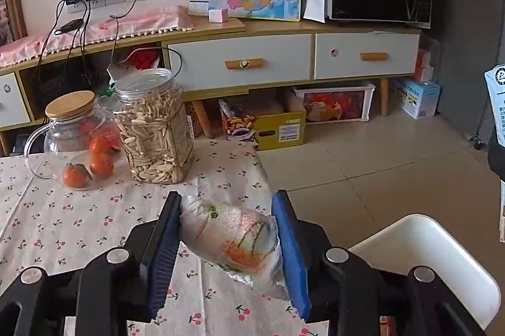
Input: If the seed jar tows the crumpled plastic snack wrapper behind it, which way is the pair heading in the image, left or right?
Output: left
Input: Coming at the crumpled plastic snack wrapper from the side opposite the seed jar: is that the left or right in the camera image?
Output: right
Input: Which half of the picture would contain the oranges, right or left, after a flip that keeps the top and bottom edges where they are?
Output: right
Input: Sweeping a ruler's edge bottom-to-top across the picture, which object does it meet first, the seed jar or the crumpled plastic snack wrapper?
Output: the crumpled plastic snack wrapper
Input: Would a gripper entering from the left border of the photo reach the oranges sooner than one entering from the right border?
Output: yes
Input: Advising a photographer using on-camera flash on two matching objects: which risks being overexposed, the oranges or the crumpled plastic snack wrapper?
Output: the crumpled plastic snack wrapper
